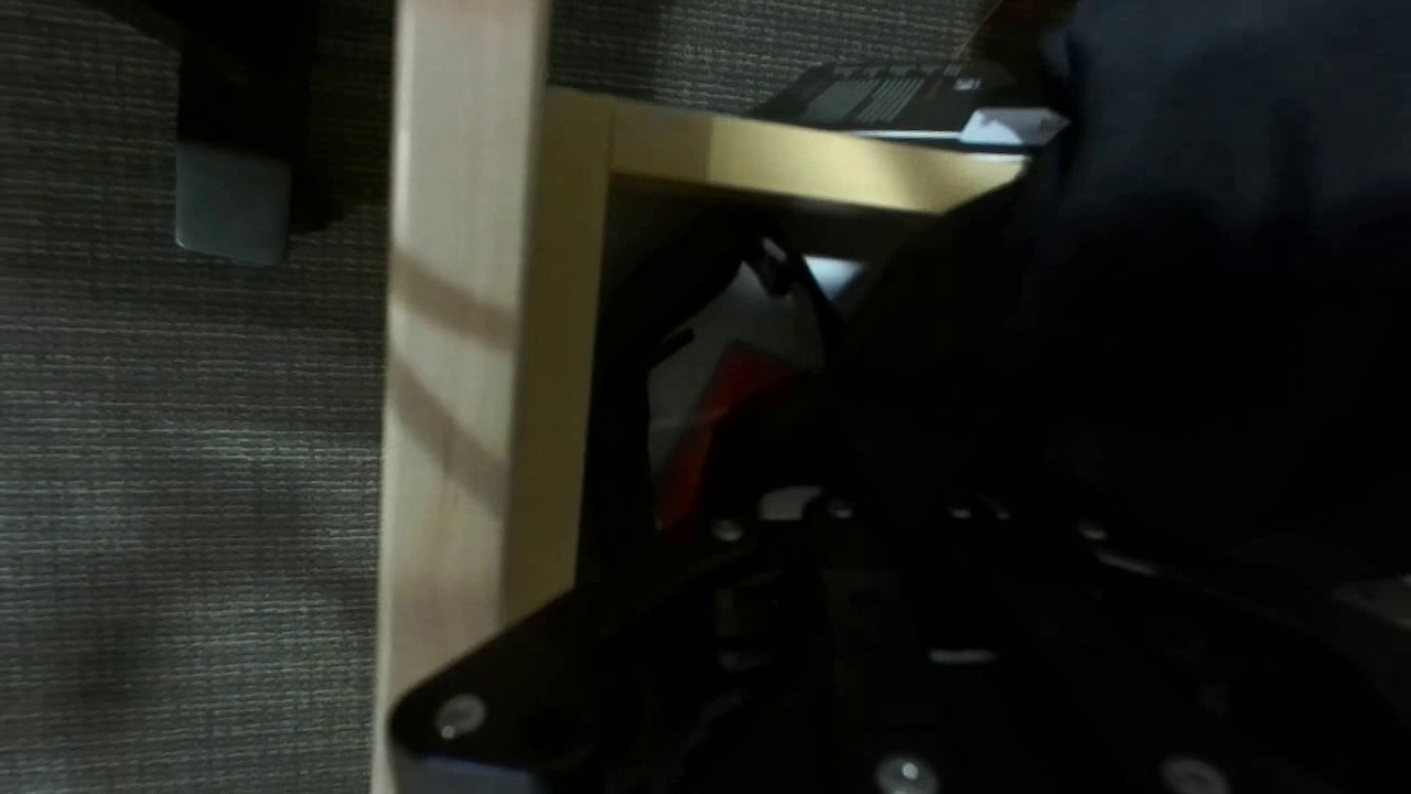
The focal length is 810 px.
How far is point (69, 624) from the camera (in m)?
0.736
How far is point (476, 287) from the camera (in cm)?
11.4
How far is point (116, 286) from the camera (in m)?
0.688
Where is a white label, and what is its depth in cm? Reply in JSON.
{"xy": [1001, 125], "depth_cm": 15.5}
